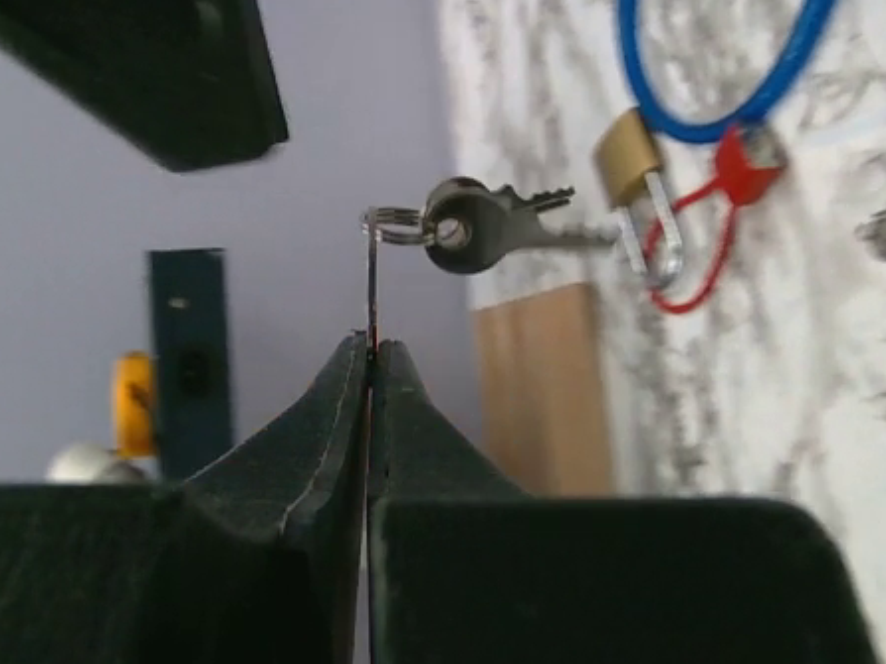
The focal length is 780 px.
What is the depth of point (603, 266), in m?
0.558
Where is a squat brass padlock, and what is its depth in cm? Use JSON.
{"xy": [629, 163], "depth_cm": 49.2}
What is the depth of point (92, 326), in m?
0.703
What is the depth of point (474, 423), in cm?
80.0
